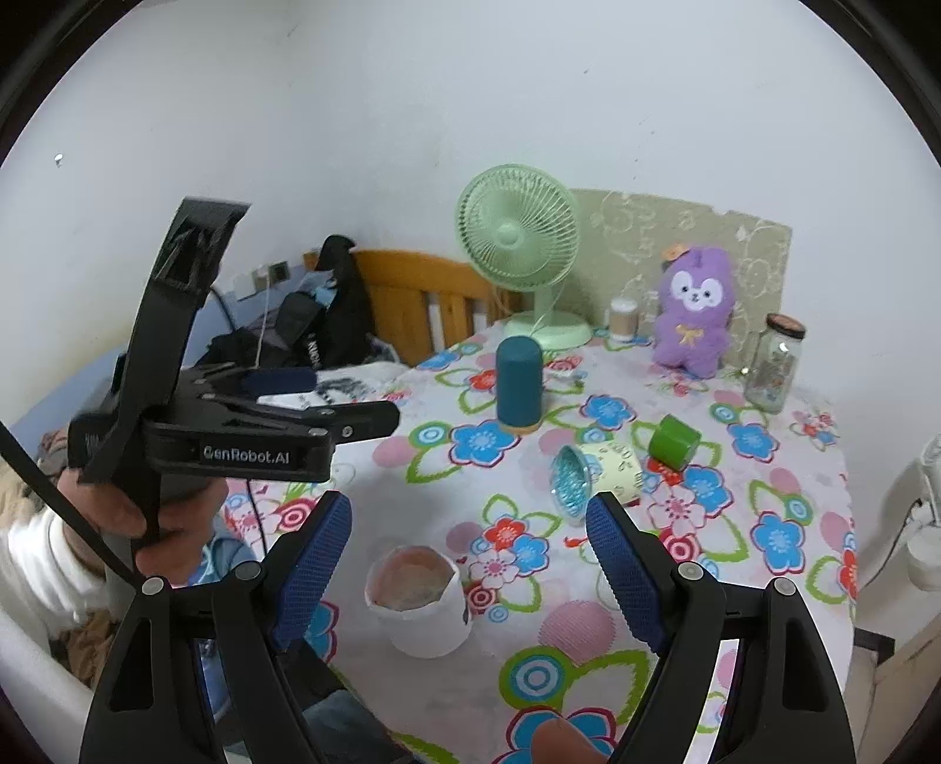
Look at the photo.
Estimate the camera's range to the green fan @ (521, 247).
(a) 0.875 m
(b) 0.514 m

(b) 0.514 m

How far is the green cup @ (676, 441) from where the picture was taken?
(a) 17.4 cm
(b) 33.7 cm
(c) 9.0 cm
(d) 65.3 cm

(b) 33.7 cm

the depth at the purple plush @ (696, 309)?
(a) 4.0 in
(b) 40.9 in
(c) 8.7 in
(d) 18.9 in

(d) 18.9 in

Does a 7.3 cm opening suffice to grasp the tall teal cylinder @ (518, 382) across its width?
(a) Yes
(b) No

(a) Yes

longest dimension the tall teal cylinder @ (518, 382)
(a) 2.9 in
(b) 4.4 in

(b) 4.4 in

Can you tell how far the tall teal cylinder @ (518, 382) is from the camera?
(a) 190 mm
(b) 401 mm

(b) 401 mm

